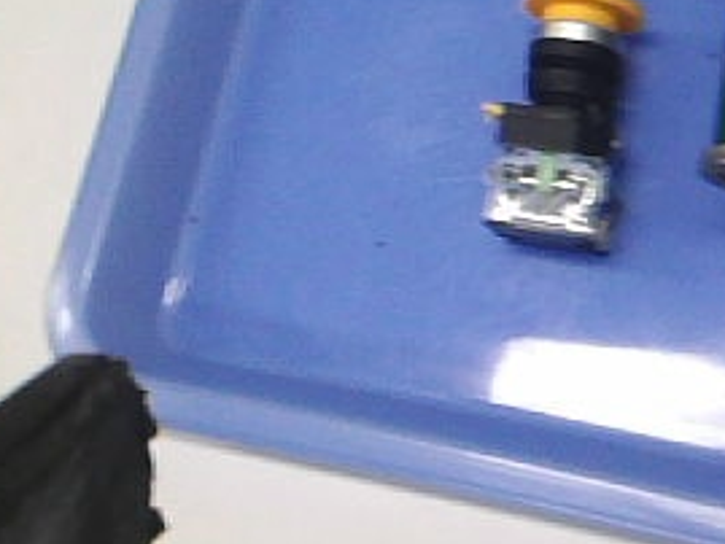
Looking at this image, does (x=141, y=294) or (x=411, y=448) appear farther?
(x=141, y=294)

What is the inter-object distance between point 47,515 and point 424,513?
303 millimetres

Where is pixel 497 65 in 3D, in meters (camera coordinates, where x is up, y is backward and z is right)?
(0.066, -0.423, 0.043)

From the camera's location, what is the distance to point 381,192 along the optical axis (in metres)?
0.43

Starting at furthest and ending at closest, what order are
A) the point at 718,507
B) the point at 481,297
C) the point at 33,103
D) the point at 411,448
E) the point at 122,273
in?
the point at 33,103 → the point at 122,273 → the point at 481,297 → the point at 411,448 → the point at 718,507

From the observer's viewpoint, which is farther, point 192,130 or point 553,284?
point 192,130

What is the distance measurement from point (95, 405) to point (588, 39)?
30.1 cm

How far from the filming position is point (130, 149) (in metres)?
0.43

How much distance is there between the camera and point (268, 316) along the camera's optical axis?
429 mm

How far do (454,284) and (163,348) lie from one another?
0.10 m

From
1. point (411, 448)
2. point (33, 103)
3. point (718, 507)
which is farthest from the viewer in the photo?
point (33, 103)

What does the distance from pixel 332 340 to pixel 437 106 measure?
8.2cm

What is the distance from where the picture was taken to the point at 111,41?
47.4 cm

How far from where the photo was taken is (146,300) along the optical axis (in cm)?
44.1

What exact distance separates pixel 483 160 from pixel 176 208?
0.343 ft

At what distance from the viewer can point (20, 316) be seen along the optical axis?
458mm

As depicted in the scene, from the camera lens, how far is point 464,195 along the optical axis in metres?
0.41

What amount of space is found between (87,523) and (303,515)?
30.7 centimetres

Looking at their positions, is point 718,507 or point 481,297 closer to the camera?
point 718,507

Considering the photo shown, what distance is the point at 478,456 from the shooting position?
1.216ft

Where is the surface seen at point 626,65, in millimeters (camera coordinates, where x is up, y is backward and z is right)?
(64, -406, 83)

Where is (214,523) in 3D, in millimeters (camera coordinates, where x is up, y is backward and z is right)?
(-74, -415, -43)

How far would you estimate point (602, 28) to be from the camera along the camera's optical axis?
38.5cm
